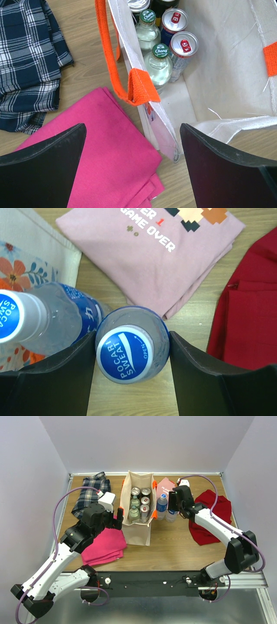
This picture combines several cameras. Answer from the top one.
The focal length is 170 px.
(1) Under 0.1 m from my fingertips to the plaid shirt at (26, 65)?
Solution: No.
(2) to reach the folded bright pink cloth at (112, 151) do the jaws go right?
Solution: No.
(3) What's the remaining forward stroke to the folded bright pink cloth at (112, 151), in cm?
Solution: The folded bright pink cloth at (112, 151) is 7.9 cm ahead.
